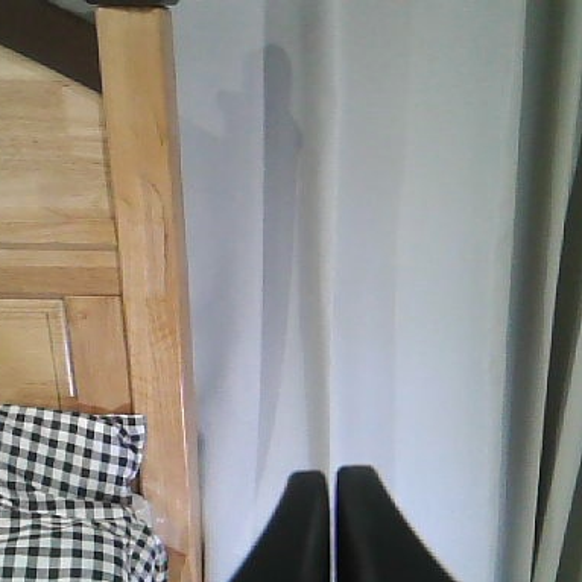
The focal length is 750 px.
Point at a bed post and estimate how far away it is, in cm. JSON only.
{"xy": [134, 34], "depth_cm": 71.8}
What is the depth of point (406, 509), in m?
1.01
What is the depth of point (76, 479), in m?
0.84
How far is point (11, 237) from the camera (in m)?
0.81
